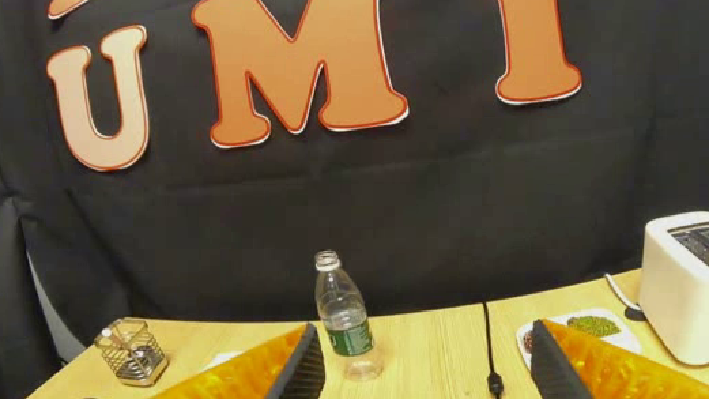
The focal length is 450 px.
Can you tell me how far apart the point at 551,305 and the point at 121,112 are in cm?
85.1

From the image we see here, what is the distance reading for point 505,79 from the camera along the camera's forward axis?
2.145 feet

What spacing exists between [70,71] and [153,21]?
237mm

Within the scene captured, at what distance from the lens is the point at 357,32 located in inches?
26.09

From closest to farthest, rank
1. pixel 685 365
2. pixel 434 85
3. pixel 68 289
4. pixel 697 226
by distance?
pixel 685 365, pixel 697 226, pixel 434 85, pixel 68 289

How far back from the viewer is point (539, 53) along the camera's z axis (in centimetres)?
63.2

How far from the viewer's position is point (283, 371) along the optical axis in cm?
11.9

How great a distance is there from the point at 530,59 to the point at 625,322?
0.498 meters

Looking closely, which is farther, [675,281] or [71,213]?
[71,213]

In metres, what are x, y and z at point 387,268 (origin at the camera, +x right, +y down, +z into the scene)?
(0.056, 0.143, 0.777)

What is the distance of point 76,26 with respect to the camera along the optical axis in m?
0.710

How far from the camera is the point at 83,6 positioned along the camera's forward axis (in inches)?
27.43

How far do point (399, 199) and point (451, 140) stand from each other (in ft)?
0.467

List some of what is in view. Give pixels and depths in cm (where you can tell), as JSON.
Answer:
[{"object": "black cable", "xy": [489, 347]}, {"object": "small dish", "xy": [587, 327]}, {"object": "white toaster", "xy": [706, 283], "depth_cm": 32.7}]

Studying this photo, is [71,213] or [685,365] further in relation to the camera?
[71,213]

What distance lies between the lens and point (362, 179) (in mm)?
734

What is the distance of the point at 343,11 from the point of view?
2.148 ft

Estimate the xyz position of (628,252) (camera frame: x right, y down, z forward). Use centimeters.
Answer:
(51.2, 13.4, 70.7)
